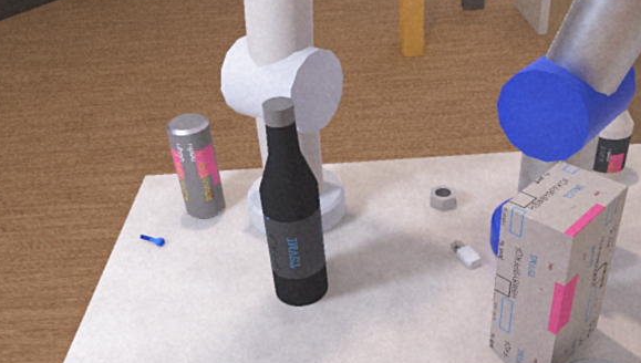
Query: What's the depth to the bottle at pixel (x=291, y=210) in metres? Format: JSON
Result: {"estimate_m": 0.617}
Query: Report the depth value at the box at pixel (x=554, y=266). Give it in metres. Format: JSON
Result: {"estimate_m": 0.512}
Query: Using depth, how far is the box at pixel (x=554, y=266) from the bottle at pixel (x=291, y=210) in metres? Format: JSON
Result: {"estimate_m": 0.246}
